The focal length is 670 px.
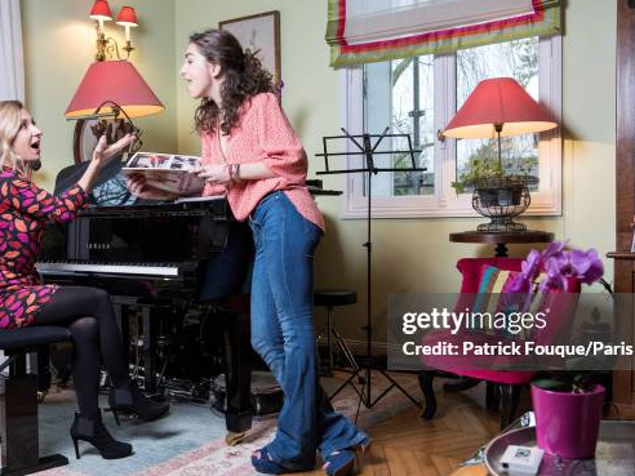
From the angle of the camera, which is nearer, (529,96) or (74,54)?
(529,96)

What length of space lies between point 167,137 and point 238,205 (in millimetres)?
2656

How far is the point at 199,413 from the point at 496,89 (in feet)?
6.54

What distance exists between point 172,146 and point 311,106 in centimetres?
114

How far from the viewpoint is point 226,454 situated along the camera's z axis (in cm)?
238

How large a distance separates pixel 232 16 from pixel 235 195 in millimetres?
2685

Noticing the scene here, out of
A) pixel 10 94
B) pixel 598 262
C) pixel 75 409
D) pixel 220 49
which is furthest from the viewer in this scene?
pixel 10 94

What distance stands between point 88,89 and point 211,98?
1.54 metres

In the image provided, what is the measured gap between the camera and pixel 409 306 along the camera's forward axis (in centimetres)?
388

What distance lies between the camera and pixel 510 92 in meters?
3.10

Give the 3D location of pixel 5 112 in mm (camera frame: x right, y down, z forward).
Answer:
(-1089, -437, 2325)

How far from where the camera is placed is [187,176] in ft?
7.35

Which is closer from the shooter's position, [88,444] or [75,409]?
[88,444]

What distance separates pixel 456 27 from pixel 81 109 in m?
2.05

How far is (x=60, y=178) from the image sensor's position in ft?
10.7

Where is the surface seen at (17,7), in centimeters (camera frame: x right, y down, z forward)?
(-160, -123, 354)

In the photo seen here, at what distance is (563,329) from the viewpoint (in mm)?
2538

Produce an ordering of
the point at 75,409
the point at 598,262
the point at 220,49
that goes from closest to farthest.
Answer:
the point at 598,262
the point at 220,49
the point at 75,409

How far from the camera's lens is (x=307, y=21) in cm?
418

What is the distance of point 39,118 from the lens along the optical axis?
3741 millimetres

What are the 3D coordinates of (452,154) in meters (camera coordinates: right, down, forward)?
(0.76, -0.47, 3.74)

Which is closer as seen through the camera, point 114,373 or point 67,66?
point 114,373

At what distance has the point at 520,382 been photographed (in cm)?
241
